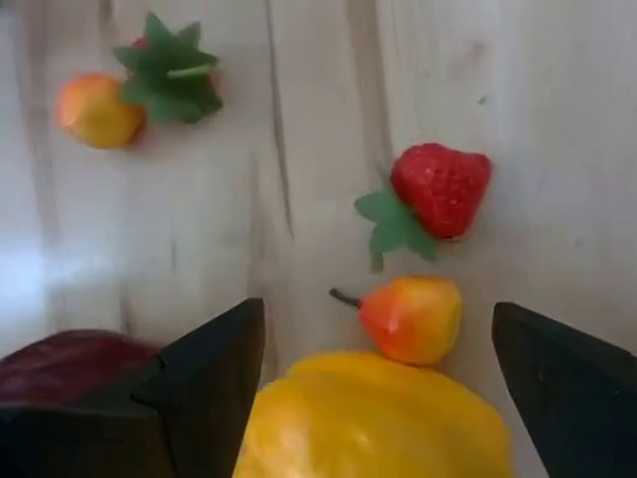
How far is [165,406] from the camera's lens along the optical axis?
60 millimetres

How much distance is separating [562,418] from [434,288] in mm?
58

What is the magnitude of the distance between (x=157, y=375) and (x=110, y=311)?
149mm

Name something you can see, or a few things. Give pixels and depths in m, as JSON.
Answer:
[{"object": "yellow fruit", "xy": [370, 418], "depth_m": 0.102}, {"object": "strawberry", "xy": [442, 189], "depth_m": 0.129}, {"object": "small orange-red fruit", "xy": [413, 319], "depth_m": 0.129}]

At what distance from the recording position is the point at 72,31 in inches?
8.31

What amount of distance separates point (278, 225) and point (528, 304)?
98mm

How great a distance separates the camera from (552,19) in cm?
14.3

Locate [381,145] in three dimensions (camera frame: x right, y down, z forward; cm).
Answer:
(2.4, -3.5, 16.1)

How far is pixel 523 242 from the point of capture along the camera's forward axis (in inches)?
5.68

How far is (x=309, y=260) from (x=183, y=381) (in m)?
0.106

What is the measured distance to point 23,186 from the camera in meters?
0.218

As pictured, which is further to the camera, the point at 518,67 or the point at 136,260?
the point at 136,260

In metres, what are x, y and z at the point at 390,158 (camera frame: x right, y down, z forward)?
(0.027, -0.030, 0.160)

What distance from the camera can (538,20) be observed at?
0.145 metres

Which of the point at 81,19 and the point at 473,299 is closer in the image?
the point at 473,299

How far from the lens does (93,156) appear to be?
205 millimetres

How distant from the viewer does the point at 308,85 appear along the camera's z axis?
17.1cm

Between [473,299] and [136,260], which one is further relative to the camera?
[136,260]
